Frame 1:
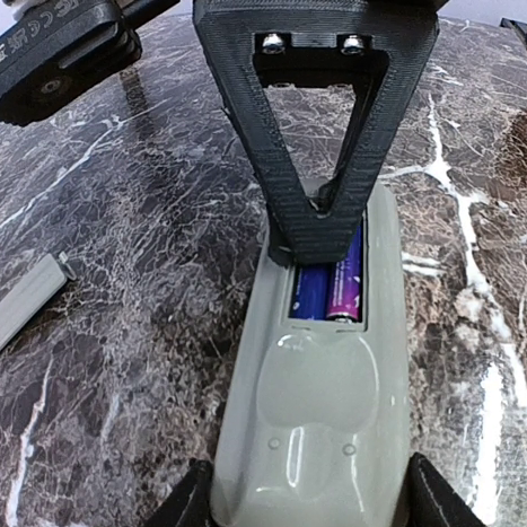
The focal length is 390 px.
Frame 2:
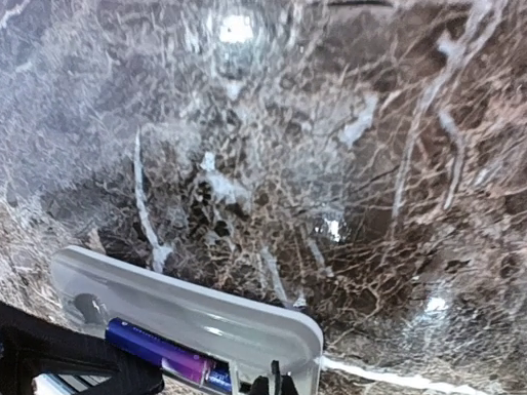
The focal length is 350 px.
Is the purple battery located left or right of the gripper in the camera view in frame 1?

right

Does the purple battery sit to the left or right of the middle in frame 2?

left

